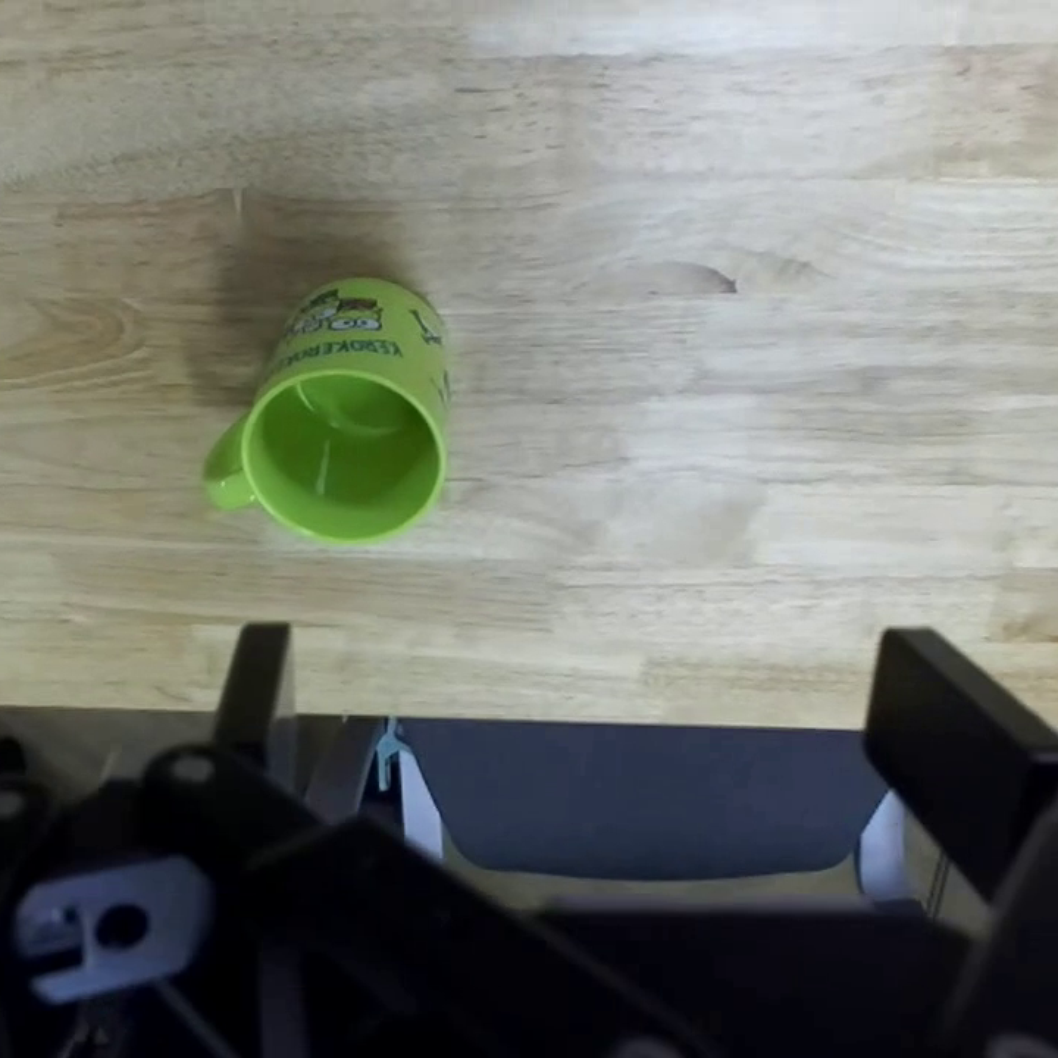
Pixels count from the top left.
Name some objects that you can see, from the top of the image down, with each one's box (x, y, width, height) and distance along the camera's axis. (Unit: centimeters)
green mug: [204, 278, 246, 266], 52.8 cm
dark gray chair: [306, 719, 611, 191], 107.0 cm

